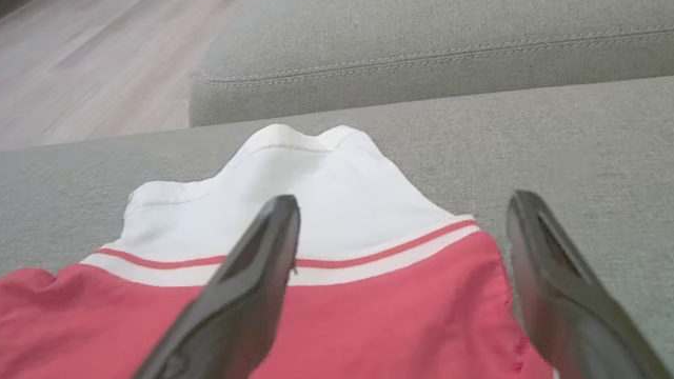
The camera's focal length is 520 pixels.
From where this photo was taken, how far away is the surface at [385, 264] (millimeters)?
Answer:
184 millimeters
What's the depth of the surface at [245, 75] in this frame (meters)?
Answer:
0.493 meters
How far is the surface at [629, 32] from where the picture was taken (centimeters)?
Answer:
38.9 centimeters
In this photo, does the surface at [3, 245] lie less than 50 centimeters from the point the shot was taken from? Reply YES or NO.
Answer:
YES
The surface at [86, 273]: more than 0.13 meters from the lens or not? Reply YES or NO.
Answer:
YES
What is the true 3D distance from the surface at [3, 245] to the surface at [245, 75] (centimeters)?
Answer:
27.1 centimeters
